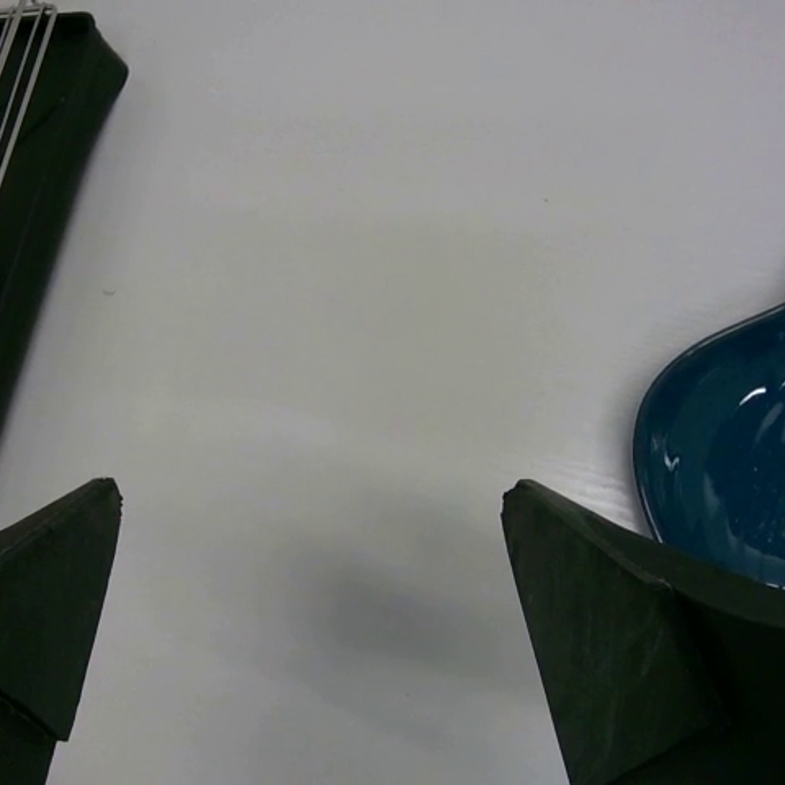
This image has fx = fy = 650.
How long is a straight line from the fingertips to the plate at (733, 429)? 20.5 centimetres
